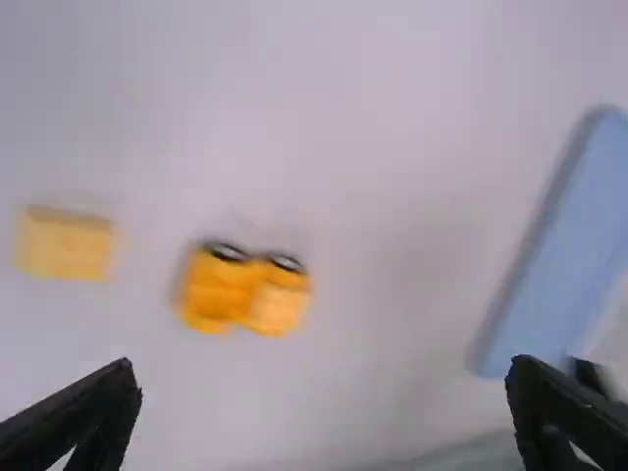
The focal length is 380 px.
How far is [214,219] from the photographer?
27.7 centimetres

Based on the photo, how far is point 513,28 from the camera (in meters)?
0.35

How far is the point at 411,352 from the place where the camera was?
474 millimetres

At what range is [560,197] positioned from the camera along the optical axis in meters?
0.50

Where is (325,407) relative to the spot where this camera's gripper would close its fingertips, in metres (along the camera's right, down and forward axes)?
(0.003, 0.155, 0.336)

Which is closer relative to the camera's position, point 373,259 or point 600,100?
point 373,259

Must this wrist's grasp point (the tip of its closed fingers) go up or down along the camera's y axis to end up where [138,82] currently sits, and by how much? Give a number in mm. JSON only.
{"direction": "up", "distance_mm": 125}

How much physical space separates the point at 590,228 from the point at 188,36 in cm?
57.9

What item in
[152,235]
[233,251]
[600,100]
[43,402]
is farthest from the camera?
[600,100]

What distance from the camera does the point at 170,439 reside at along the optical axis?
0.34 meters

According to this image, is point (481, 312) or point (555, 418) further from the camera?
point (481, 312)

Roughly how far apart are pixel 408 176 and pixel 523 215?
0.22 meters

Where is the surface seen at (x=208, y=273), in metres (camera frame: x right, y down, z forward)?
(-0.078, 0.023, 0.262)

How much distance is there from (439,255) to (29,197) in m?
0.37

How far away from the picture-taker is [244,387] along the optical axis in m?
0.36

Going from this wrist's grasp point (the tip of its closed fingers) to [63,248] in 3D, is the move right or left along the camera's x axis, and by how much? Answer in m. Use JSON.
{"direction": "left", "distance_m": 0.145}

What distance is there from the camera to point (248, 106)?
25.8 cm

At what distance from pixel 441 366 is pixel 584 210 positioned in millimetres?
295

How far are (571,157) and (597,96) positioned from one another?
0.07m

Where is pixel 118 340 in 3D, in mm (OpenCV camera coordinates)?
(-148, 73, 275)

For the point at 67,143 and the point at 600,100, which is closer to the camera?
the point at 67,143

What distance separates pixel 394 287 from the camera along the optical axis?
0.41 m

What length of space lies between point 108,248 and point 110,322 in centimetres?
7.1

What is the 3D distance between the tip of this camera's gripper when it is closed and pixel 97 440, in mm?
51

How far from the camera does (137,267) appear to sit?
262mm

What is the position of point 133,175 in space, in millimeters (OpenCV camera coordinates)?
(-118, -40, 238)

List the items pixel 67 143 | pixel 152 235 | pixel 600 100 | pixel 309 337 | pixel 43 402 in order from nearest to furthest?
1. pixel 43 402
2. pixel 67 143
3. pixel 152 235
4. pixel 309 337
5. pixel 600 100
